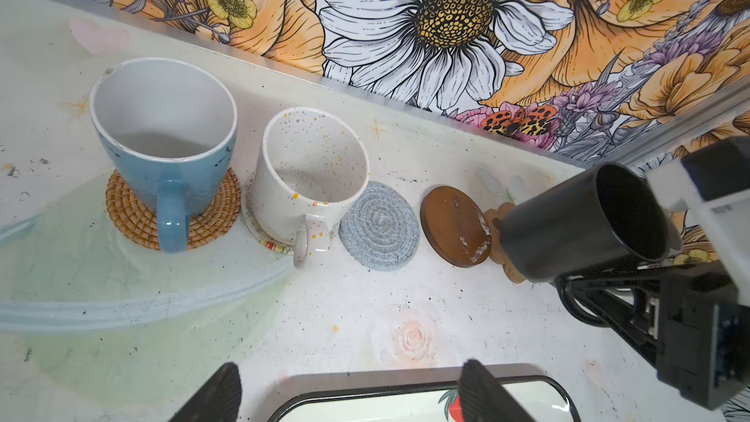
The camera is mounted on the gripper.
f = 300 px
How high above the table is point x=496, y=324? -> 0.000 m.
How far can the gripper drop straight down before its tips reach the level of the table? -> 0.182 m.
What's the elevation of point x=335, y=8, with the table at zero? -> 0.080 m.
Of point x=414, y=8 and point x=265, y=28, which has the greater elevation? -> Point x=414, y=8.
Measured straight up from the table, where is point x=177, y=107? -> 0.081 m.
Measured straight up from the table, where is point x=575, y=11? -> 0.196 m.
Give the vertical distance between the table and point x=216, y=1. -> 0.032 m.
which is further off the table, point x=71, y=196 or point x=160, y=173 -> Point x=160, y=173.
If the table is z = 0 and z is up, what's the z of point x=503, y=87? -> 0.070 m.
